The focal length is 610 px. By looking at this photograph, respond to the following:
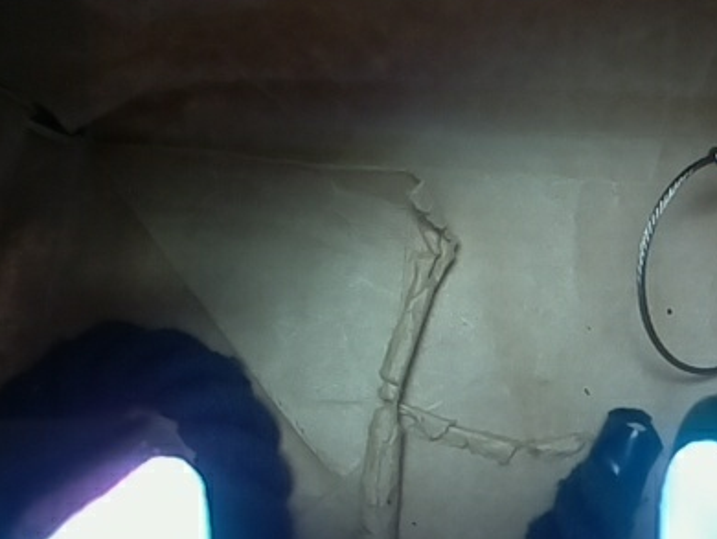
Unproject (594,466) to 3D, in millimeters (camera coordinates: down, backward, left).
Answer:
(42, -126, -50)

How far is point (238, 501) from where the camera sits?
13.1cm

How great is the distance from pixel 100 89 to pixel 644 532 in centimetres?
15.3

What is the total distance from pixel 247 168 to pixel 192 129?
0.059 feet

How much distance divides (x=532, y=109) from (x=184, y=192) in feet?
0.287

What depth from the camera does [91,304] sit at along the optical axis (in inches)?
5.95

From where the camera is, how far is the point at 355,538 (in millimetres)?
133

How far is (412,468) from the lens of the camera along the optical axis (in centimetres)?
13.5

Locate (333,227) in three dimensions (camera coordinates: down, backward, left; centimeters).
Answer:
(-1.0, -14.7, 0.6)

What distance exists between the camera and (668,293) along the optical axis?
0.442 feet

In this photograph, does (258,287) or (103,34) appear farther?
(258,287)

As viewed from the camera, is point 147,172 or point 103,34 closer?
point 103,34

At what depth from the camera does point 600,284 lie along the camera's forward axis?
5.40 inches

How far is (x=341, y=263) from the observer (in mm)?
145

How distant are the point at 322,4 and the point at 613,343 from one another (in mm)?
98

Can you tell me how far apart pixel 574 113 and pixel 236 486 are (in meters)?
0.114

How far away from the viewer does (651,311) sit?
0.135 metres

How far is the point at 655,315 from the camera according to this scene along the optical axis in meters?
0.134

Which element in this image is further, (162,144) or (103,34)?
(162,144)

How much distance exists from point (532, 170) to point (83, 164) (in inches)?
4.44

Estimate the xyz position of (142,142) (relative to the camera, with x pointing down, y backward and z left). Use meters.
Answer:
(-0.032, -0.157, 0.055)
